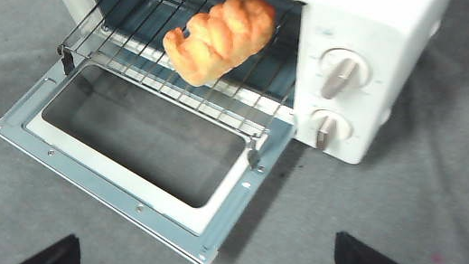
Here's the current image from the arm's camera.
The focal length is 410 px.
Prompt: To put the knob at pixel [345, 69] at the image centre by turning the camera, should the camera turn right or left?
Response: right

Prompt: Of the two sideways gaps around the knob, is the gap to the left border the smaller one?
Response: no

